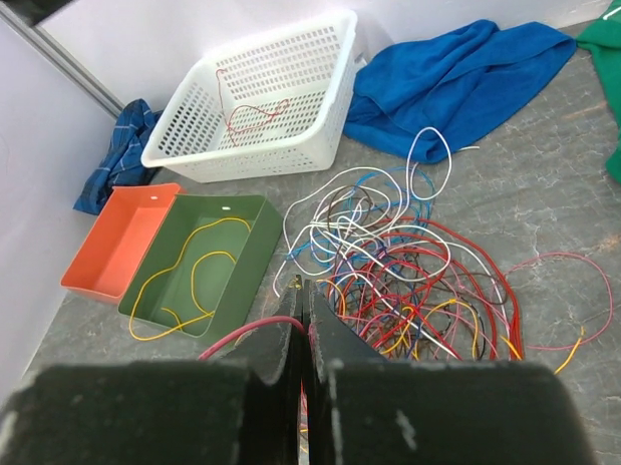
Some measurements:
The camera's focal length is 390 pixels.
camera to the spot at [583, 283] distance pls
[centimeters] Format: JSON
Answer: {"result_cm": 35.6}
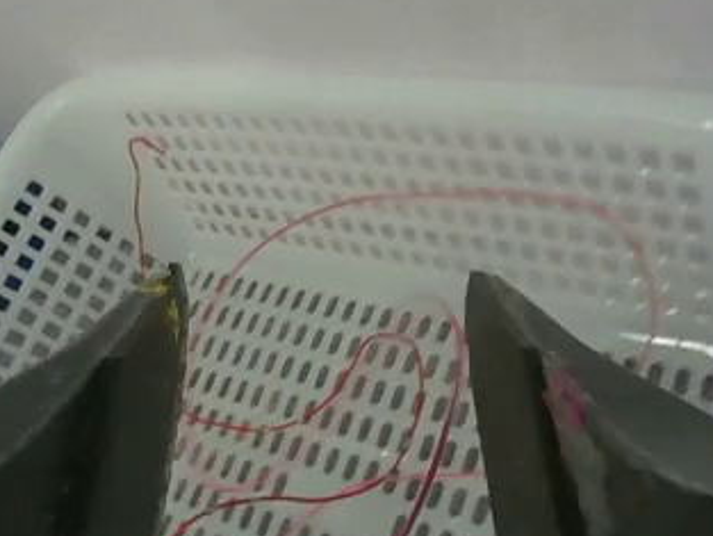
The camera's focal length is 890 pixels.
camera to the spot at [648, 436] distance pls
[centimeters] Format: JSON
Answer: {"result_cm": 8.4}
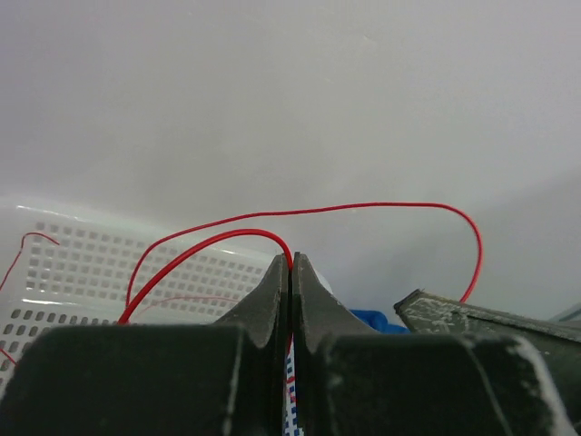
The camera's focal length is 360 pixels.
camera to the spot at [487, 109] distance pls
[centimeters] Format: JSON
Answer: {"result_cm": 30.9}
